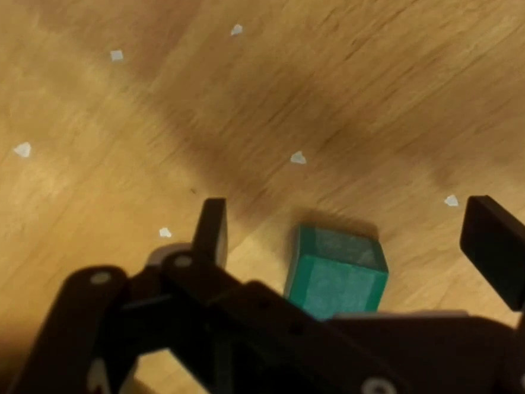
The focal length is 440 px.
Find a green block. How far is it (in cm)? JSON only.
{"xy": [337, 277], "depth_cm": 17.8}
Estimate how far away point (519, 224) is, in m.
0.134
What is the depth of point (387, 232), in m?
0.202
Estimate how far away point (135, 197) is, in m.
0.203
